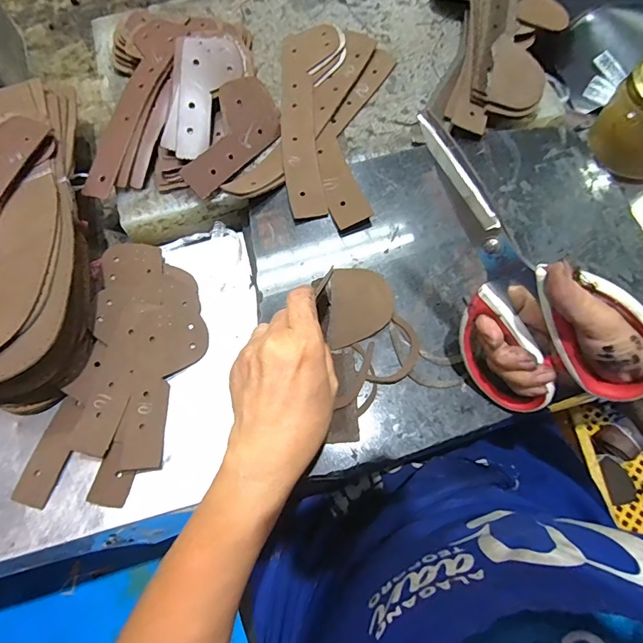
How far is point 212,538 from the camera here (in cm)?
24.2

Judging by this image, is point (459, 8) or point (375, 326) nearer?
point (375, 326)

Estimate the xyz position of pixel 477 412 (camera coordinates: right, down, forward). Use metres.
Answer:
(0.119, 0.071, 0.330)

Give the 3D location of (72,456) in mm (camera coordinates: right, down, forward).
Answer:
(-211, 115, 343)

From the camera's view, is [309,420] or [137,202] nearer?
[309,420]

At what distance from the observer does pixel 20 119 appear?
0.406 meters

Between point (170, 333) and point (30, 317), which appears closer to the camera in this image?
point (30, 317)

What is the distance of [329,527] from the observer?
1.287 feet

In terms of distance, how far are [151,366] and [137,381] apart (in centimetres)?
1.8

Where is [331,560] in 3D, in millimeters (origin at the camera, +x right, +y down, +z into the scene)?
(8, 210, 362)

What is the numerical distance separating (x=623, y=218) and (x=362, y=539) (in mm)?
357

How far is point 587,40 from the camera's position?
496mm

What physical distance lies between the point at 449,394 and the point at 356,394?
0.072 metres

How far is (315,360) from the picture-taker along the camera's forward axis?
257mm

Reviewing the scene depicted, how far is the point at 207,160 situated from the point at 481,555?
38.0 cm

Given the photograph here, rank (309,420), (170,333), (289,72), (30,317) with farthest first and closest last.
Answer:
(289,72) → (170,333) → (30,317) → (309,420)

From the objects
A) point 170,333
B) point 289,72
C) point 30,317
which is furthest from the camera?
point 289,72

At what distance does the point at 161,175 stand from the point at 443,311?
11.62 inches

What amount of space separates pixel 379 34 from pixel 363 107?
109 millimetres

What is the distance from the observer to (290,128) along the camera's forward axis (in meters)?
0.427

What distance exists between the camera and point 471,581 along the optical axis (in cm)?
20.8

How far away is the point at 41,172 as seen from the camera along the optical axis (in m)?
0.378

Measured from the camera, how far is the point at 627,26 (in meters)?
0.493
